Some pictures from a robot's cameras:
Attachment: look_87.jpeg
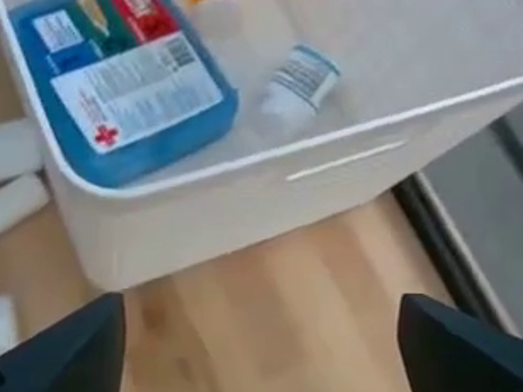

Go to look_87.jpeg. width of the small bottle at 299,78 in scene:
4.5 cm
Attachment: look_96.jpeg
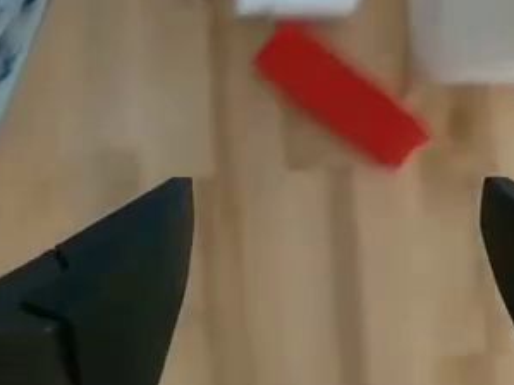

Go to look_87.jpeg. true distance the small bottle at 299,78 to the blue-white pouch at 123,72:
14.1 cm
